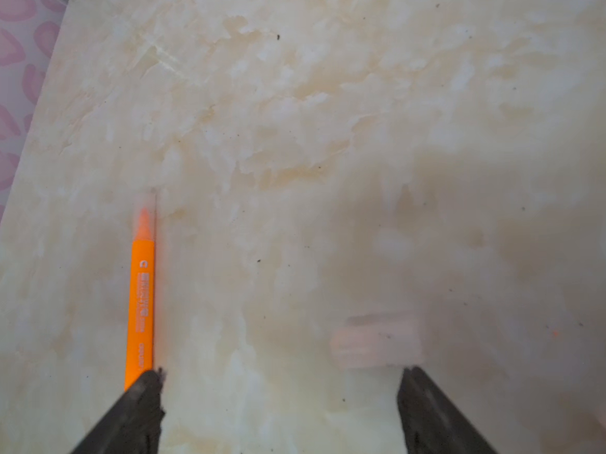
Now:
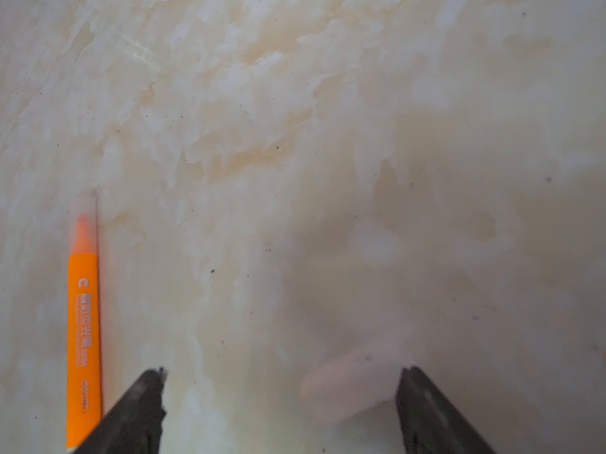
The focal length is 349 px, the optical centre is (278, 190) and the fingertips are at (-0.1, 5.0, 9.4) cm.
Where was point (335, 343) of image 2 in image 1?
[357, 318]
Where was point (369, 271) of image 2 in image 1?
[388, 266]
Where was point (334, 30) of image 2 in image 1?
[371, 82]
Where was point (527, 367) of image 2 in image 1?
[499, 339]
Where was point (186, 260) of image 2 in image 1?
[235, 250]
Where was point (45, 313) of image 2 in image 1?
[101, 288]
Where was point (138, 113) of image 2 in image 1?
[198, 128]
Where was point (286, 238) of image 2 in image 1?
[323, 239]
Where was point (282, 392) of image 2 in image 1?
[313, 355]
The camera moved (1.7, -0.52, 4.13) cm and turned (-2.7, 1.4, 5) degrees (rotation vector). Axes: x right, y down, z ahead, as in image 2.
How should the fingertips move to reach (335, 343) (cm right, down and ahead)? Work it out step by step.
Same point in image 1: (357, 318)
Lens distortion: small
Without the rotation = (357, 318) rotated by (2.7, -1.4, -5) degrees = (357, 292)
Shift in y = 292 - 343 = -51 px
Pixels from centre = 292 - 190 = 102 px
Depth = (focal length * move down - pixels from centre * move ahead) / shift = (349 * (-0.52) - 102 * 4.13) / (-51) = (-181.48 - 421.26) / (-51) = -602.74 / (-51) = 11.8 cm
Right of the camera ≈ 1.9 cm
Down from the camera ≈ 4.8 cm
Offset = (right, down, depth) - fingertips = (1.9, 4.8, 11.8) - (-0.1, 5.0, 9.4) = (2.0, -0.2, 2.4) cm
Between the fingers? no
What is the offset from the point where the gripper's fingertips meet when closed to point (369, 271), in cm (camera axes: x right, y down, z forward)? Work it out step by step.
Same point in image 1: (388, 266)
Lens distortion: small
Without the rotation = (388, 266) rotated by (2.7, -1.4, -5) degrees = (383, 239)
Shift in y = 239 - 271 = -32 px
Pixels from centre = 239 - 190 = 49 px
Depth = (focal length * move down - pixels from centre * move ahead) / shift = (349 * (-0.52) - 49 * 4.13) / (-32) = (-181.48 - 202.37) / (-32) = -383.85 / (-32) = 12.0 cm
Right of the camera ≈ 3.2 cm
Down from the camera ≈ 2.6 cm
Offset = (right, down, depth) - fingertips = (3.2, 2.6, 12.0) - (-0.1, 5.0, 9.4) = (3.3, -2.4, 2.6) cm
Between the fingers? no
